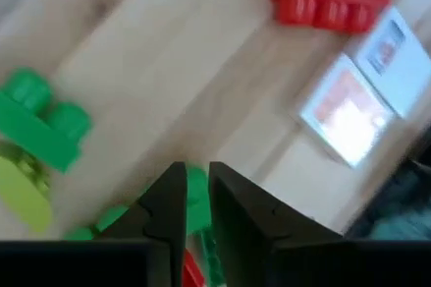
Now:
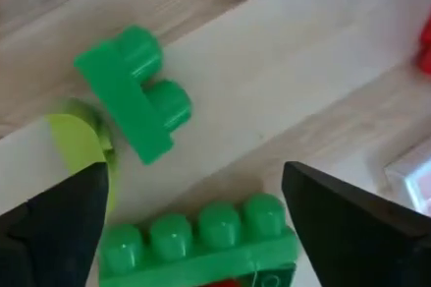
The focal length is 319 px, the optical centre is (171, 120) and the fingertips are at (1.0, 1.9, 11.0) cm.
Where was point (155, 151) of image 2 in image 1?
[66, 161]
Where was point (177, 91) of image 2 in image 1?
[70, 110]
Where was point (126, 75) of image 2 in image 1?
[20, 110]
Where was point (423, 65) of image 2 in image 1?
[280, 18]
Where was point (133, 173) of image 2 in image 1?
[60, 182]
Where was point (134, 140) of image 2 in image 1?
[44, 158]
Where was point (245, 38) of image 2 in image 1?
[120, 45]
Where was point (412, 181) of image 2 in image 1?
[309, 115]
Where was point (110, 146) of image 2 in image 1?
[30, 168]
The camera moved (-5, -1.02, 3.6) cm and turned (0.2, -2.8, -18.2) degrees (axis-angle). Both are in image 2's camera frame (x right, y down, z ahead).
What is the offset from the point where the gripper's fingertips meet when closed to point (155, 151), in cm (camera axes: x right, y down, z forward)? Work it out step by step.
Match in image 1: (66, 161)
Lens distortion: small
With the camera's turn undone = (66, 161) rotated by (-0.2, 2.8, 18.2) degrees = (75, 130)
Disparity in x = 75 − 155 = -80 px
Pixels from centre = 75 − 171 = -96 px
Depth = (focal length × move right − pixels from centre × move ahead) / disparity = (319 × (-5) − (-96) × 3.6) / (-80) = (-1595 − (-345.6)) / (-80) = -1249.4 / (-80) = 15.6 cm
Right of the camera = (x − centre x) × depth / focal length = (155 − 171) × 15.6 / 319 = -0.8 cm
Down from the camera = (y − centre y) × depth / focal length = (151 − 120) × 15.6 / 319 = 1.5 cm
From the fingertips = (right, down, depth) − fingertips = (-0.8, 1.5, 15.6) − (1.0, 1.9, 11.0) = (-1.8, -0.4, 4.6) cm
Between the fingers? no
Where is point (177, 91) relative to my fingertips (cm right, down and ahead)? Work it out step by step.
Match in image 1: (70, 110)
Lens distortion: small
With the camera's turn undone = (70, 110) rotated by (-0.2, 2.8, 18.2) degrees = (95, 83)
Disparity in x = 95 − 177 = -82 px
Pixels from centre = 95 − 171 = -76 px
Depth = (focal length × move right − pixels from centre × move ahead) / disparity = (319 × (-5) − (-76) × 3.6) / (-82) = (-1595 − (-273.6)) / (-82) = -1321.4 / (-82) = 16.1 cm
Right of the camera = (x − centre x) × depth / focal length = (177 − 171) × 16.1 / 319 = 0.3 cm
Down from the camera = (y − centre y) × depth / focal length = (91 − 120) × 16.1 / 319 = -1.5 cm
From the fingertips = (right, down, depth) − fingertips = (0.3, -1.5, 16.1) − (1.0, 1.9, 11.0) = (-0.7, -3.4, 5.1) cm
Between the fingers? no
